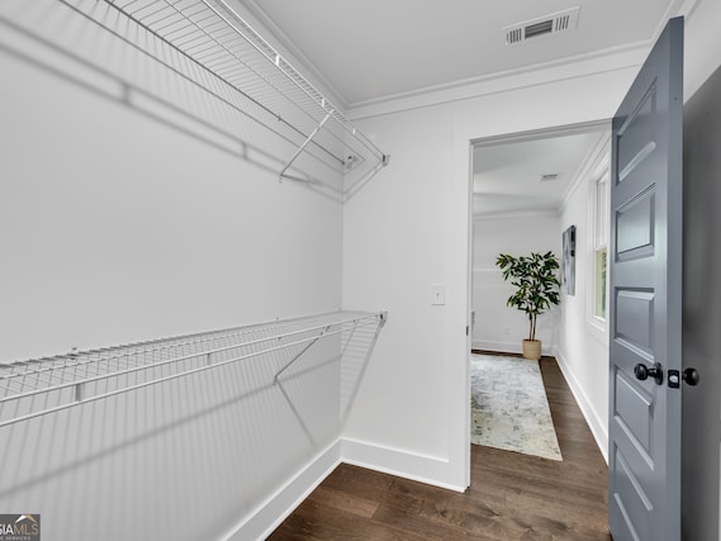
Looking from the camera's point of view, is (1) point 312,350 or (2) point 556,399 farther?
(2) point 556,399

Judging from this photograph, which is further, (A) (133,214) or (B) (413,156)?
(B) (413,156)

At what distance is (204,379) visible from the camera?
1364 mm

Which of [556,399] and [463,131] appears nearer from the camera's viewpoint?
[463,131]

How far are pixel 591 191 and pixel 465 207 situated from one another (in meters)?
2.06

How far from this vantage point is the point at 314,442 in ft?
6.82

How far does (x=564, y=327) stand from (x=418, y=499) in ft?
13.0

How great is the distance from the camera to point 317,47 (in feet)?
5.89

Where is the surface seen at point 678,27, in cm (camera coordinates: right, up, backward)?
(96, 74, -109)

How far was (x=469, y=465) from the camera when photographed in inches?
82.7

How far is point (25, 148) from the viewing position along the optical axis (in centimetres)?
87

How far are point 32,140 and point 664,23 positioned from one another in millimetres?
2288

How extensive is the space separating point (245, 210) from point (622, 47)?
1.91 meters

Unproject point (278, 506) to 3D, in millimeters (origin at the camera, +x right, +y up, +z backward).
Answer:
(-391, -1123, -1744)

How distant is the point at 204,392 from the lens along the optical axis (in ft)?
4.48

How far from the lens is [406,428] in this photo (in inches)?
85.9

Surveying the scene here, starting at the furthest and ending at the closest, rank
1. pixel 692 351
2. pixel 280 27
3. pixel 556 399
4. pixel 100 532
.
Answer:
pixel 556 399 > pixel 280 27 > pixel 692 351 > pixel 100 532

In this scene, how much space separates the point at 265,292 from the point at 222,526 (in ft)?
3.11

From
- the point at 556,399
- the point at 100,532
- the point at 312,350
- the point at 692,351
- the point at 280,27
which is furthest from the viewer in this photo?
the point at 556,399

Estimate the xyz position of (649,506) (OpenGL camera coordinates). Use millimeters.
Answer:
(982, -800, -1227)

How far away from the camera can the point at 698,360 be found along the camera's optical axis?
4.17 ft

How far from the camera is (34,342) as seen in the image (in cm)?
89

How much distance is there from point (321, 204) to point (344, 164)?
1.29 ft
